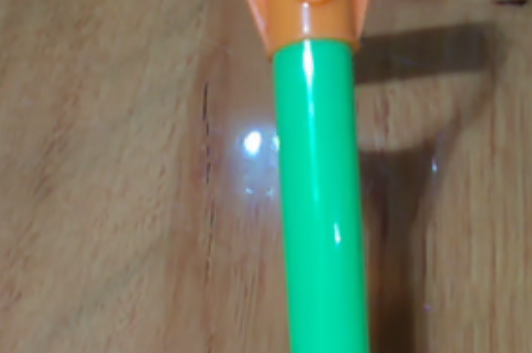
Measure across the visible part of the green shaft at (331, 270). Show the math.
Actual size: about 1.5 cm
Endpoints: (286, 273), (362, 269)
Size in the image = sqrt((362 - 286)^2 + (273 - 269)^2) = 76 px
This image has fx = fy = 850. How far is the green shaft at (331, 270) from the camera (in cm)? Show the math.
Distance from the camera = focal length * actual size / size in the image = 850 * 1.5 / 76 = 16.8 cm
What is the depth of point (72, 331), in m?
0.32
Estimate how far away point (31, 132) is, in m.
0.36
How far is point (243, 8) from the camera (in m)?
0.37
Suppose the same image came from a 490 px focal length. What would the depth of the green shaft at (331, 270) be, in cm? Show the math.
Distance from the camera = focal length * actual size / size in the image = 490 * 1.5 / 76 = 9.7 cm
